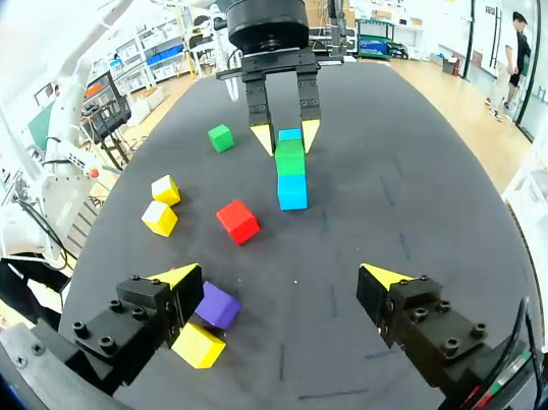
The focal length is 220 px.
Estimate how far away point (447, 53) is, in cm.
284.8
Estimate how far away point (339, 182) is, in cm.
26.7
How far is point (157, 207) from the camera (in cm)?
22.9
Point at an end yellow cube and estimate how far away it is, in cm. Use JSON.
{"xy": [164, 188], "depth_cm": 25.1}
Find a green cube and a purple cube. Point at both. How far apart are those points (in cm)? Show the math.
Green cube: at (288, 154), depth ≈ 22.1 cm
Purple cube: at (218, 308), depth ≈ 15.0 cm
Difference across the image ≈ 14.6 cm
Depth difference = 22.1 − 15.0 = 7.1 cm
Straight-line distance = √(difference across the image² + depth difference²) = √(14.6² + 7.1²) = 16.2 cm
